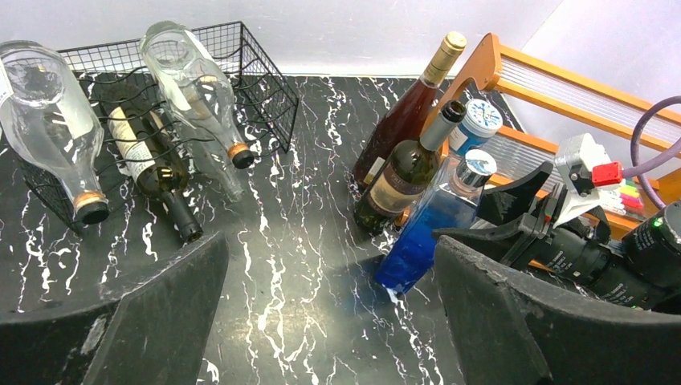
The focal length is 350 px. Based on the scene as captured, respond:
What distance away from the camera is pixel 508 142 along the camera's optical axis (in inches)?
24.94

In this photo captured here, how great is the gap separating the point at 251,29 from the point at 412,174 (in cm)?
46.3

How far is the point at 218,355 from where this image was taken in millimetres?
475

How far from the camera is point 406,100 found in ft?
1.697

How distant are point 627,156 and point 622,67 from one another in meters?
0.197

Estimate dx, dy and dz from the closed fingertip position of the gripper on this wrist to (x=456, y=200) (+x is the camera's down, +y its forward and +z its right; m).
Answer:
(-0.013, 0.227, 0.135)

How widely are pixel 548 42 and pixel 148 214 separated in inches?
39.82

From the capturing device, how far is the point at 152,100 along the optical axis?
2.055 ft

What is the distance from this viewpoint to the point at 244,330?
19.65 inches

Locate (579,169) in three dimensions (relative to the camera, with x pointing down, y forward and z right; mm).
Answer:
(-22, 289, 207)

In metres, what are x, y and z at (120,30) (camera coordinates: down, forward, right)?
(-0.302, 0.626, -0.390)

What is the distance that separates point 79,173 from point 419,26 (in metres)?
0.743

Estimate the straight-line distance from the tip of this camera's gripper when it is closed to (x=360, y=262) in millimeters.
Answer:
464

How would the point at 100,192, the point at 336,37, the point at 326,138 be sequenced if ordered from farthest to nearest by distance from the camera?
1. the point at 336,37
2. the point at 326,138
3. the point at 100,192

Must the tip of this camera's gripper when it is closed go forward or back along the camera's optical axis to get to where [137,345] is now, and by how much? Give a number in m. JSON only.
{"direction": "back", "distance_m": 0.067}

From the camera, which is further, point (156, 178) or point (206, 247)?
point (156, 178)

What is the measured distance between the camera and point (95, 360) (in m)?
0.068

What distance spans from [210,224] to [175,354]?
488 mm

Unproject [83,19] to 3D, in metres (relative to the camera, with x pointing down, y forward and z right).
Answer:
(-0.306, 0.594, -0.434)

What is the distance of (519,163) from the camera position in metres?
0.615

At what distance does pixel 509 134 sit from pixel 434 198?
348 millimetres

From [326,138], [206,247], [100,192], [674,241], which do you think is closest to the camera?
[206,247]

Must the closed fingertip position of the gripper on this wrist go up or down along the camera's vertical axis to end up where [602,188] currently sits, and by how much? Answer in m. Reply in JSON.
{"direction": "up", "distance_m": 0.024}

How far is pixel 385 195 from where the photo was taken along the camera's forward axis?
534mm

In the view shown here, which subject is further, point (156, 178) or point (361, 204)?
point (361, 204)

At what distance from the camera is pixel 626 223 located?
0.592 metres

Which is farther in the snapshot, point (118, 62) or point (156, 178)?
point (118, 62)
